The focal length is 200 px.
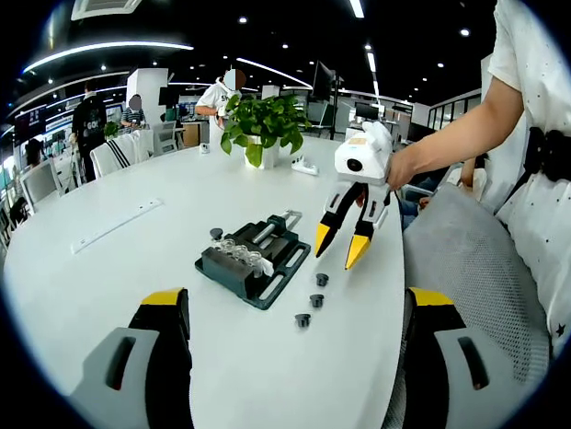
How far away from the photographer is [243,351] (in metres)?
0.169

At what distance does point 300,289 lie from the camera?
0.836 ft

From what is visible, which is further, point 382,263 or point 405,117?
point 405,117

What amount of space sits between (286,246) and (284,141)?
1.906 feet

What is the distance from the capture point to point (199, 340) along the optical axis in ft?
0.561

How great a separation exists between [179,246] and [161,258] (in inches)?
1.71

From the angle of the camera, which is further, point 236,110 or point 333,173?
point 333,173

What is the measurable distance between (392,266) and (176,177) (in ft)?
2.338

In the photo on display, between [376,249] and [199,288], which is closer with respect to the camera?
[199,288]

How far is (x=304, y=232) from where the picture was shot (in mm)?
378

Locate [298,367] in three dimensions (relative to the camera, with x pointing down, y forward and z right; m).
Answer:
(0.162, 0.156, 0.012)

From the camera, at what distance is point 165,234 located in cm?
33.3

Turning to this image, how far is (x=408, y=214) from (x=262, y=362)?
1.144 metres

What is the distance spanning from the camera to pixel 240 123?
63.3 cm

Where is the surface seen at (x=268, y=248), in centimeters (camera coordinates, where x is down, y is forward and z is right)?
(5.1, 29.0, -2.7)

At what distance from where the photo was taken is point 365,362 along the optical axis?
15.6cm

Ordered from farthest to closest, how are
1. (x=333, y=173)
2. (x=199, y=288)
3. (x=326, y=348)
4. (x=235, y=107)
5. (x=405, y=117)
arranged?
(x=405, y=117) → (x=333, y=173) → (x=235, y=107) → (x=199, y=288) → (x=326, y=348)

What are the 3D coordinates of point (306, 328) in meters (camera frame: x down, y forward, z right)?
(0.137, 0.202, 0.024)

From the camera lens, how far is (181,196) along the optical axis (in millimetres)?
483

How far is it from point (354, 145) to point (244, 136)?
513 millimetres

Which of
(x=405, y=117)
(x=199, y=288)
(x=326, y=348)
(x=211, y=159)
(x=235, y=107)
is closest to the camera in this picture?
(x=326, y=348)

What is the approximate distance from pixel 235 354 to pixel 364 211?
0.817 ft

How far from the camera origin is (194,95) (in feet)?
15.726
